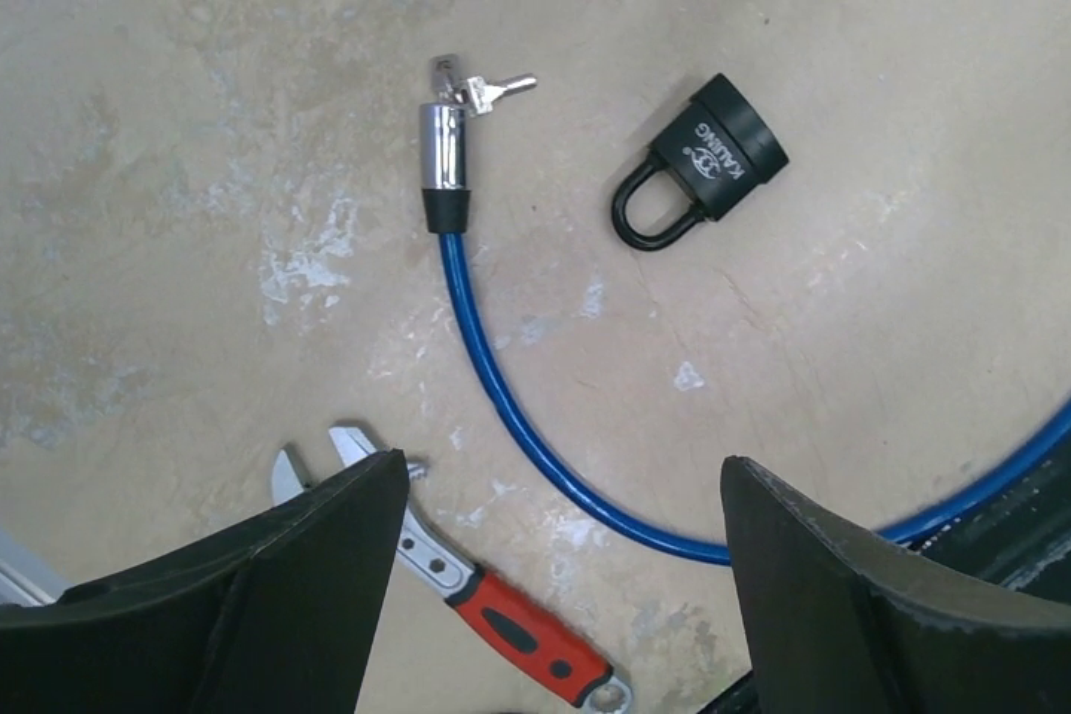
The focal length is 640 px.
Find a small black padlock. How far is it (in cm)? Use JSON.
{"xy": [719, 149], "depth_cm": 31.1}
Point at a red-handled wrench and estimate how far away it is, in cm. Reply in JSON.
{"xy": [522, 631], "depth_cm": 36.7}
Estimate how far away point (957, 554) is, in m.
0.40
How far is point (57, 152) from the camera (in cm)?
30.7
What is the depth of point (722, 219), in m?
0.34
